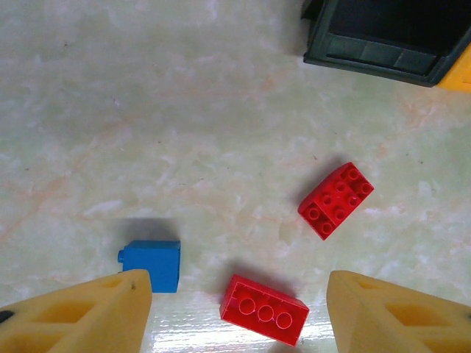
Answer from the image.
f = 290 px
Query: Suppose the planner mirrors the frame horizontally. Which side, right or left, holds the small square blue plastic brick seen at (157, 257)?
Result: right
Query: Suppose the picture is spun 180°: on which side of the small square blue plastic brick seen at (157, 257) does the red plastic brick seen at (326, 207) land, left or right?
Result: left
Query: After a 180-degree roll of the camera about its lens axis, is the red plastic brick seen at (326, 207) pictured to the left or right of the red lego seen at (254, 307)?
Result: left
